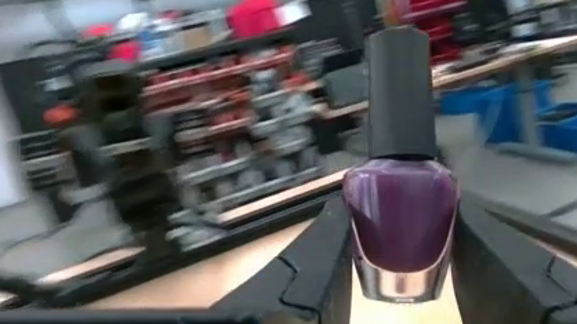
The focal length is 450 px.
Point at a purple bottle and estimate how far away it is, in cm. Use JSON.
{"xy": [399, 189], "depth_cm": 9.3}
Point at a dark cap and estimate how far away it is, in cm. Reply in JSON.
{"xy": [396, 51], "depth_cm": 10.0}
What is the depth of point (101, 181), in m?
0.414
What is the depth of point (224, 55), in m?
2.235
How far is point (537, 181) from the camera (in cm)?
280.7
